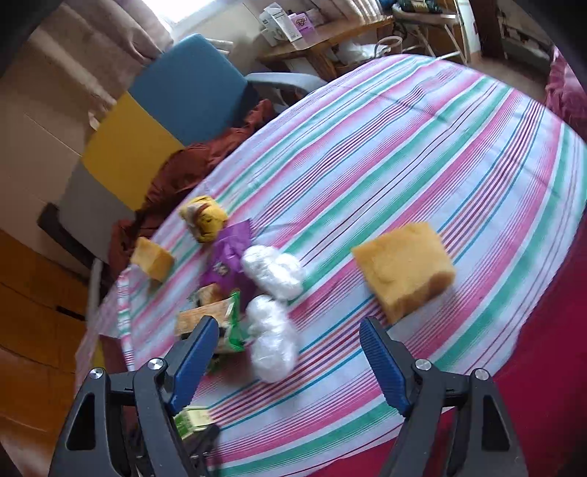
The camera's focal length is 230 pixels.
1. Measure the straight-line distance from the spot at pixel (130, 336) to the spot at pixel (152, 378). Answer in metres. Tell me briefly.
I'd say 0.41 meters.
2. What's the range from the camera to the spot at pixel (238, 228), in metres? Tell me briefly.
I'd say 0.27 meters.
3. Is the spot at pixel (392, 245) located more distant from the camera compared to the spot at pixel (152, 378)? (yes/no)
Yes
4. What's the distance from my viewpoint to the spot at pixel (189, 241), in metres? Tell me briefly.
Roughly 0.36 meters.
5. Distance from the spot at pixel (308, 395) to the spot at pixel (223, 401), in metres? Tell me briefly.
It comes to 0.10 meters.
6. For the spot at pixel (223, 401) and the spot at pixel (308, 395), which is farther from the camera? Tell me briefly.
The spot at pixel (223, 401) is the farther one.
